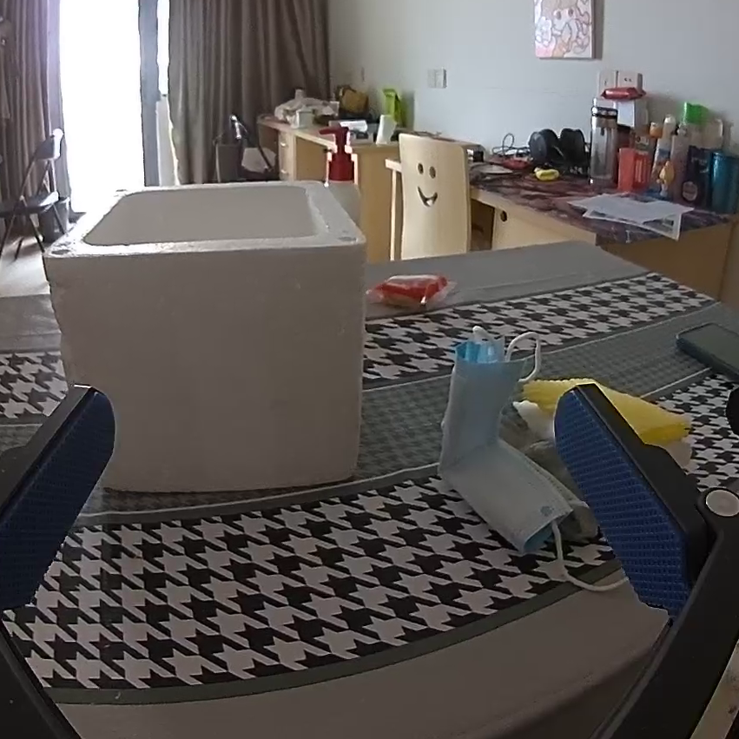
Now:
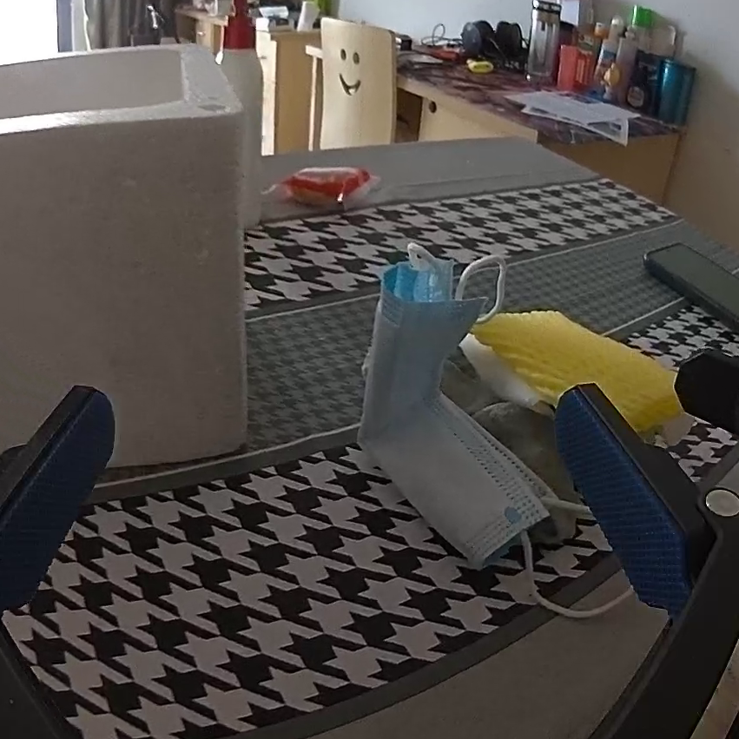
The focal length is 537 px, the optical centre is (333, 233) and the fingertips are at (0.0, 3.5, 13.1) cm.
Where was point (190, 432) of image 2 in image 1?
[316, 461]
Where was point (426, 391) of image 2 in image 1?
[488, 437]
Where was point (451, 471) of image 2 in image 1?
[503, 487]
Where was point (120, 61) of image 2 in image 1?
[255, 194]
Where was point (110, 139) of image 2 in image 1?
[263, 261]
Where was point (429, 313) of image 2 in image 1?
[486, 371]
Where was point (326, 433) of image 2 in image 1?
[414, 468]
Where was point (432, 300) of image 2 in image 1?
[490, 363]
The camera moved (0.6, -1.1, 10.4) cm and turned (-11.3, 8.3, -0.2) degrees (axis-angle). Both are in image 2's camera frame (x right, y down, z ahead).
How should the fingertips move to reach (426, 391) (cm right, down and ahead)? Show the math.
Same point in image 1: (488, 437)
Lens distortion: too large to triangulate
Depth: about 23.4 cm
Right of the camera: about 4.2 cm
Down from the camera: about 7.2 cm
Offset = (right, down, depth) - fingertips = (4.2, 7.2, 23.4) - (0.0, 3.5, 13.1) = (4.2, 3.7, 10.3) cm
Is that point where the fingertips would close? no
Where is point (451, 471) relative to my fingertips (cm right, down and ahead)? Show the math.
Same point in image 1: (503, 487)
Lens distortion: too large to triangulate
Depth: about 20.4 cm
Right of the camera: about 4.9 cm
Down from the camera: about 9.9 cm
Offset = (right, down, depth) - fingertips = (4.9, 9.9, 20.4) - (0.0, 3.5, 13.1) = (4.9, 6.4, 7.3) cm
Is that point where the fingertips would close? no
